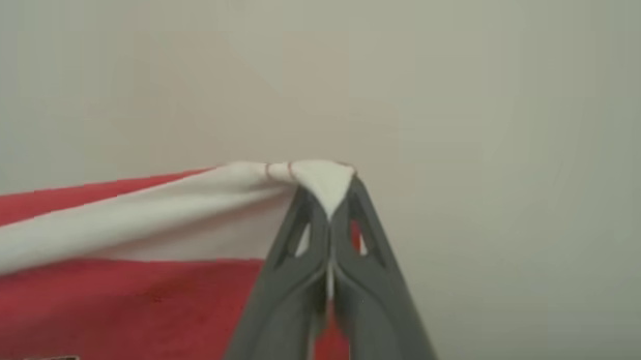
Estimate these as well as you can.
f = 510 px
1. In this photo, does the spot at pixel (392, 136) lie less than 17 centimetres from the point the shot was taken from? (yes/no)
no
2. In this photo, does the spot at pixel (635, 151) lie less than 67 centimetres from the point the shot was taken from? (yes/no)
yes
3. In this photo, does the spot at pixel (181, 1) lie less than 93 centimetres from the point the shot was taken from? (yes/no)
yes
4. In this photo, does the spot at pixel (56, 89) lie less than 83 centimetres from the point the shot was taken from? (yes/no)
yes
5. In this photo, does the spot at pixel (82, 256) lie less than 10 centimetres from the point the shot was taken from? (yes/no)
no
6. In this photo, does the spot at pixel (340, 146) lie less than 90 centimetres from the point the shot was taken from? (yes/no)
yes
